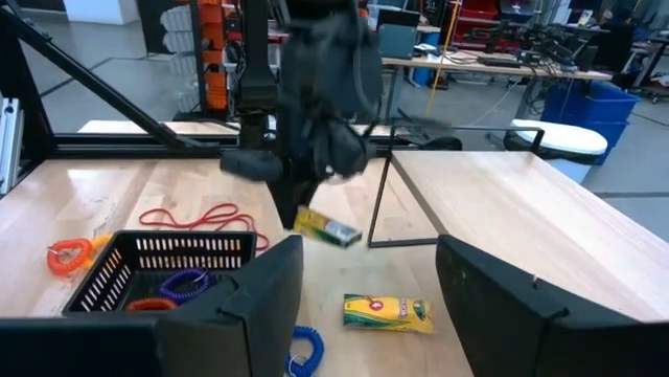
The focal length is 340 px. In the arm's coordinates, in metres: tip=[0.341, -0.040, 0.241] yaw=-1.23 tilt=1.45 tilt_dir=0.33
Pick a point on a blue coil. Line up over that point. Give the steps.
Blue coil: at (309, 334)
Going straight down, the gripper lands: below the picture
Offset right in the picture ≈ -0.020 m
Offset up in the picture ≈ 0.147 m
Picture right, in the arm's axes = (cos(yaw), sin(yaw)) = (cos(-1.23), sin(-1.23)) = (0.334, -0.942)
Picture up, in the arm's axes = (-sin(yaw), cos(yaw)) = (0.942, 0.334)
Move = offset right · picture right + offset up · picture up = -0.020 · (0.334, -0.942) + 0.147 · (0.942, 0.334) = (0.132, 0.068) m
Target = tip + move = (0.341, -0.040) + (0.132, 0.068) = (0.473, 0.028) m
Distance to move = √(0.132² + 0.068²) = 0.148 m
Lined up before the move (within 0.02 m)? 0.148 ≥ 0.02, so no
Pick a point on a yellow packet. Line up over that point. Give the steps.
Yellow packet: at (382, 313)
Going straight down, the gripper lands: below the picture
Offset right in the picture ≈ 0.053 m
Offset up in the picture ≈ 0.165 m
Picture right, in the arm's axes = (cos(yaw), sin(yaw)) = (cos(-1.23), sin(-1.23)) = (0.334, -0.942)
Picture up, in the arm's axes = (-sin(yaw), cos(yaw)) = (0.942, 0.334)
Move = offset right · picture right + offset up · picture up = 0.053 · (0.334, -0.942) + 0.165 · (0.942, 0.334) = (0.173, 0.005) m
Target = tip + move = (0.341, -0.040) + (0.173, 0.005) = (0.514, -0.035) m
Distance to move = √(0.173² + 0.005²) = 0.173 m
Lined up before the move (within 0.02 m)? 0.173 ≥ 0.02, so no
